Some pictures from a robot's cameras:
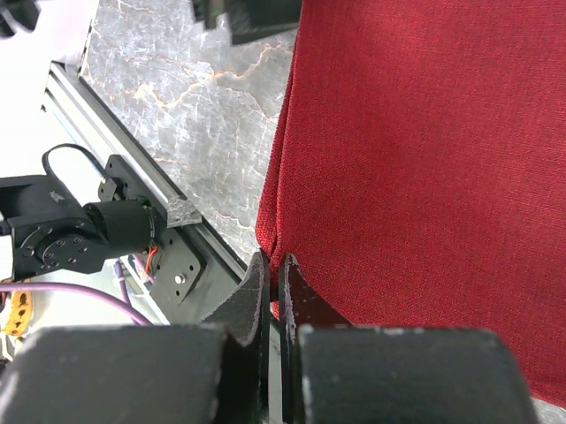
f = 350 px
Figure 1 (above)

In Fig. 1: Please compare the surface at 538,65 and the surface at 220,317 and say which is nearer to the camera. the surface at 220,317
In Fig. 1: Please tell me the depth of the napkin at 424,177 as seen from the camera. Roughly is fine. 20 cm
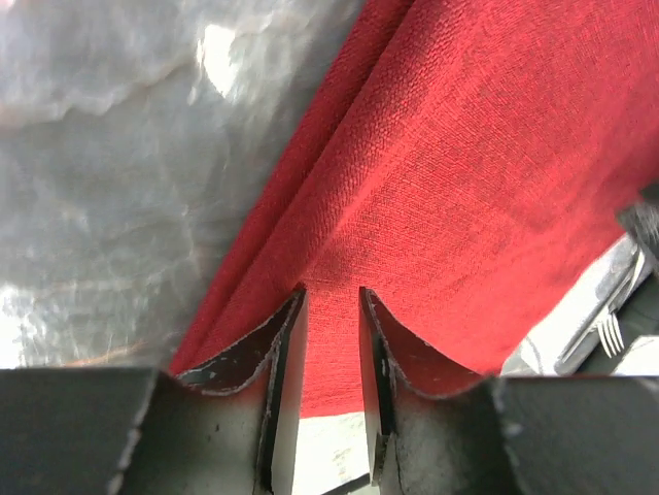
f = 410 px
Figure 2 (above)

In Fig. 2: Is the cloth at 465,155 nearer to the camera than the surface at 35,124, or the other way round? the surface at 35,124
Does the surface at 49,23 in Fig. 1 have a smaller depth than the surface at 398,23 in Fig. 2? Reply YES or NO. NO
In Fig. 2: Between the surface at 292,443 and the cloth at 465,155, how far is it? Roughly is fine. 11 cm
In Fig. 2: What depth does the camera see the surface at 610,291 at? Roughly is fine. 36 cm
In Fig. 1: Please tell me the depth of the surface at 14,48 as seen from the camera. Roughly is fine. 47 cm
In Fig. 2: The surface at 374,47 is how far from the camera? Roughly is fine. 11 cm
